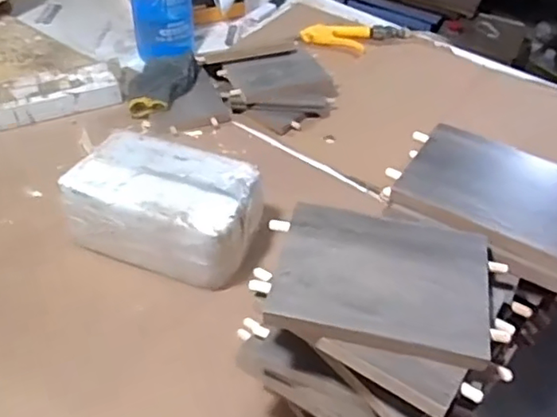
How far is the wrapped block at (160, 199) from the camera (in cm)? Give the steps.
Endpoints: (58, 178), (251, 242)
Physical span ≈ 23.6 cm
Apparent span = √((251 - 58)² + (242 - 178)²) = 203 px
Focal length ≈ 600 px
Distance = focal length × physical span / apparent span = 600 × 23.6 / 203 = 69.8 cm
